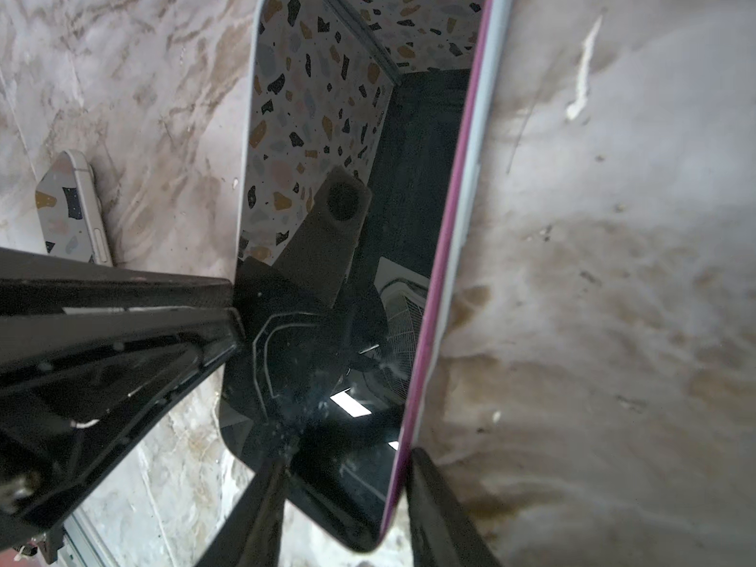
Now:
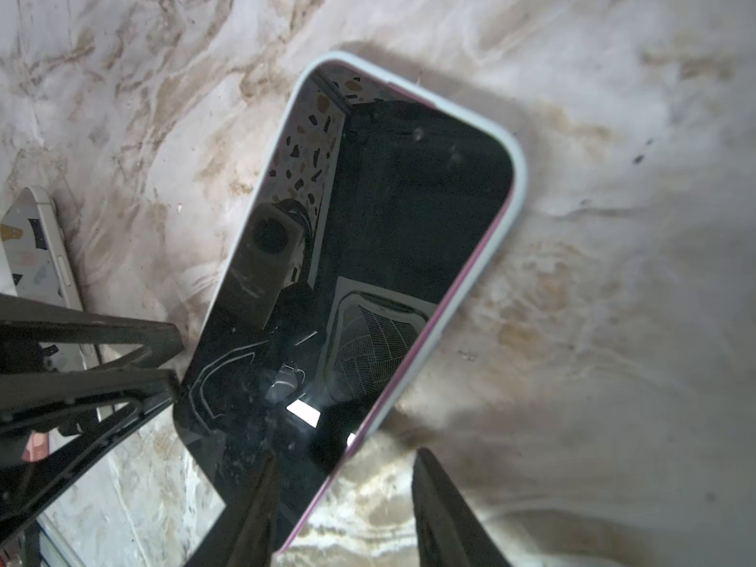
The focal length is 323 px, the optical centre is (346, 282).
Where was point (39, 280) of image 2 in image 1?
[71, 249]
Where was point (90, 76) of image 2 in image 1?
[138, 27]
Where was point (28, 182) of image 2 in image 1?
[65, 146]
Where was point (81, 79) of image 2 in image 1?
[128, 30]
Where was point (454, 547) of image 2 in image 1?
on the gripper
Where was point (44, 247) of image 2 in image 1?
[77, 216]
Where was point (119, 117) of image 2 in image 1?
[169, 73]
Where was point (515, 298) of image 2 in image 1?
[726, 336]
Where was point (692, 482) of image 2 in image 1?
out of view
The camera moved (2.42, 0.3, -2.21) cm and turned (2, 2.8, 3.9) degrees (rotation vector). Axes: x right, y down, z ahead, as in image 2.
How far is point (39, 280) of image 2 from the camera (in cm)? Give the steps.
In image 1: (71, 249)
Lens distortion: small
With the camera's turn undone = (71, 249) rotated by (-2, -2.8, -3.9) degrees = (42, 279)
Shift in x = 42 − 39 = 3 px, too small to triangulate
Depth by eye ≈ 20.3 cm
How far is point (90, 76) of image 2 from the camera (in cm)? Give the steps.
In image 1: (138, 27)
Lens distortion: small, but non-square pixels can throw off triangulation
Depth by eye ≈ 17.0 cm
